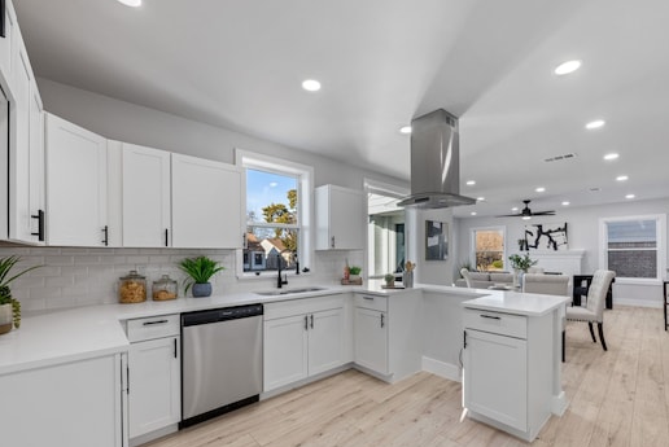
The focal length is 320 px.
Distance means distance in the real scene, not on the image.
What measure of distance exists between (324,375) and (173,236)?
2.00 meters

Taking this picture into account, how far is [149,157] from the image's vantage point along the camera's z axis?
2.66 metres

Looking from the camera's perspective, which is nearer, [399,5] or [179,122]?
[399,5]

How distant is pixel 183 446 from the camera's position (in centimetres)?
216

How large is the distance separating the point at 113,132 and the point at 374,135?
2363 millimetres

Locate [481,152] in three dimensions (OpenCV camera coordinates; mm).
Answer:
(1854, -878, 3921)

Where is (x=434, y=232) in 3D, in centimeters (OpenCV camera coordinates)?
(181, 18, 555)

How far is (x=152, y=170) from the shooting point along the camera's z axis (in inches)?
105

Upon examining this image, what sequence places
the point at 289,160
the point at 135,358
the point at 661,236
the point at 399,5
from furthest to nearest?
the point at 661,236 > the point at 289,160 > the point at 135,358 > the point at 399,5

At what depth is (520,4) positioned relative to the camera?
1.62 meters

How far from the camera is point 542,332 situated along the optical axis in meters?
2.20

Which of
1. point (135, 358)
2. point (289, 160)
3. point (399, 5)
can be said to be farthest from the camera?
point (289, 160)

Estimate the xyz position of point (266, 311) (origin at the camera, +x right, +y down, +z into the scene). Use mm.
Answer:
(-594, 794, 2810)

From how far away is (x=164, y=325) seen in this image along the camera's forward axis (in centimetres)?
229

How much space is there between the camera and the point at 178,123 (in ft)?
10.3

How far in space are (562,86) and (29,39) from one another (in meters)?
3.57

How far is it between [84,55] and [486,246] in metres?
10.5

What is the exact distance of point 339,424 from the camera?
236 centimetres

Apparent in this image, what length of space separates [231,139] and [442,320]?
2916 mm

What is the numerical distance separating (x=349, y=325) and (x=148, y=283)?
1.96 metres

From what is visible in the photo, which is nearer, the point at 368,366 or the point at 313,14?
the point at 313,14

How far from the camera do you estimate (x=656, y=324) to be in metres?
5.19

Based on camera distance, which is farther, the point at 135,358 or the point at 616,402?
the point at 616,402
